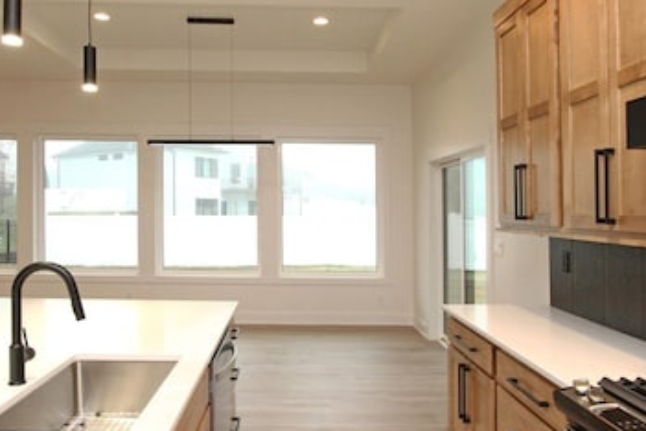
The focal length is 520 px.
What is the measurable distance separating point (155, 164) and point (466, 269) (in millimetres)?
3816

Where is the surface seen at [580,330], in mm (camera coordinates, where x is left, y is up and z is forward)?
(-1163, -521, 2447)

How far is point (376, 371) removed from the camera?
15.1 ft

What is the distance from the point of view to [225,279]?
630 cm

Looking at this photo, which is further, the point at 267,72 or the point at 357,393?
the point at 267,72

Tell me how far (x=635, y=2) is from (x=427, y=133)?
391 centimetres

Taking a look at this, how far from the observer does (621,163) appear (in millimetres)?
1902

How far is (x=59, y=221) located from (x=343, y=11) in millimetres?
4312

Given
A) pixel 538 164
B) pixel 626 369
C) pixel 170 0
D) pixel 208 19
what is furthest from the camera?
pixel 208 19

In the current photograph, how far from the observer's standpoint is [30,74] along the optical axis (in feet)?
19.0

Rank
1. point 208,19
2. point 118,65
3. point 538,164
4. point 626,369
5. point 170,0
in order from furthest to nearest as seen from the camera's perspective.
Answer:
point 118,65
point 208,19
point 170,0
point 538,164
point 626,369

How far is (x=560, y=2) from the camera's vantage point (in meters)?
2.29

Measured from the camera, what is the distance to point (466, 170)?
4889mm

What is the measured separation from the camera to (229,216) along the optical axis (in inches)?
255

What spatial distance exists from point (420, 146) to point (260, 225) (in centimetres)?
212

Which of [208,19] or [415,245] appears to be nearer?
[208,19]

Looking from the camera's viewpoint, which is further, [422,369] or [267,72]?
[267,72]

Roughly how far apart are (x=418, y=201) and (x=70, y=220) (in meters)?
4.25

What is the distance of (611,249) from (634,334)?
1.26 ft

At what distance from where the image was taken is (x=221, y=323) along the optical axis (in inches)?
94.4

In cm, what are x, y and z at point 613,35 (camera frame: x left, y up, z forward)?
(-104, 65, 194)

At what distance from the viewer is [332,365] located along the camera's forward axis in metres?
4.76

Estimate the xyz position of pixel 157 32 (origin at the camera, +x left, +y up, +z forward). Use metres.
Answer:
(1.62, 1.78, 4.98)
